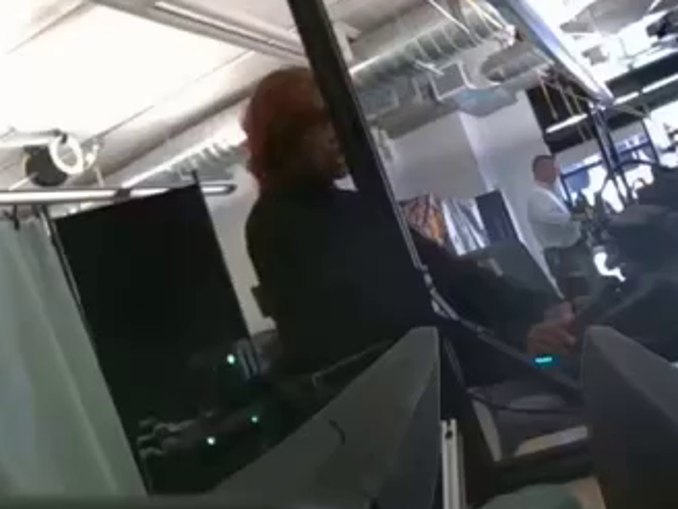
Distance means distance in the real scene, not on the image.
**Compute the norm of the vector from point 629,85 to point 189,245. Tell me briefly.**
Best guess: 3.81 m.

**Out of point 69,228 and point 639,46, which one is the farther away? Tell me briefly.**
Point 639,46 is deeper.

**how about point 189,245, is it farther than 1.4 m from the camera
True or false?**
True.

